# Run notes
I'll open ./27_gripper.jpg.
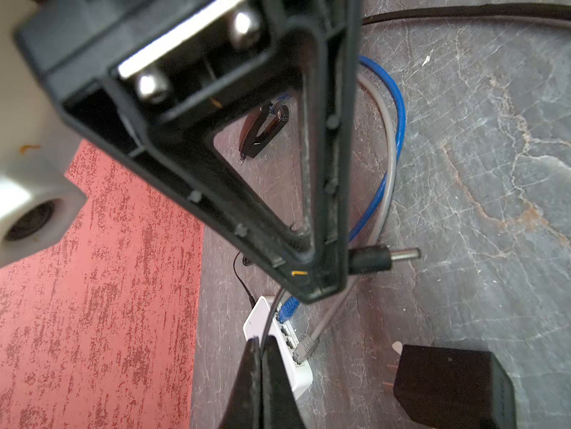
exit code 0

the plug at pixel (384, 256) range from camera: 8 cm
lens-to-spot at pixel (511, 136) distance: 16 cm
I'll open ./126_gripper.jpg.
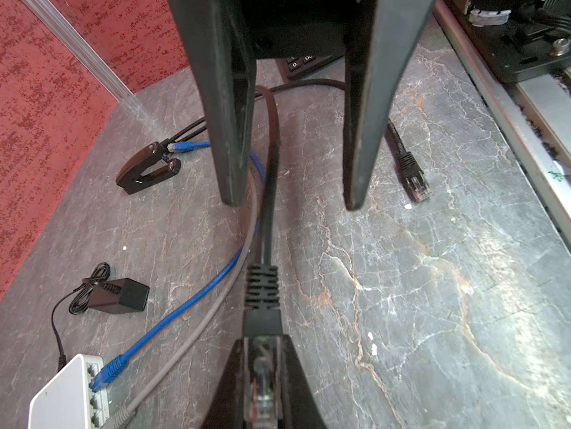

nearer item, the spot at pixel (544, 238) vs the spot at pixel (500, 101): The spot at pixel (544, 238)
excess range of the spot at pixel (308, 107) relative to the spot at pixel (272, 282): 23 cm
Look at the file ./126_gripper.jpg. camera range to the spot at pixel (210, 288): 23 cm
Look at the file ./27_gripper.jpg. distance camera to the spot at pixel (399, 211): 21 cm
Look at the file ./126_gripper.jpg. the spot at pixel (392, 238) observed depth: 20 cm
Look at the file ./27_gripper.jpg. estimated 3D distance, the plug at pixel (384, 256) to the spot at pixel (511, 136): 15 cm
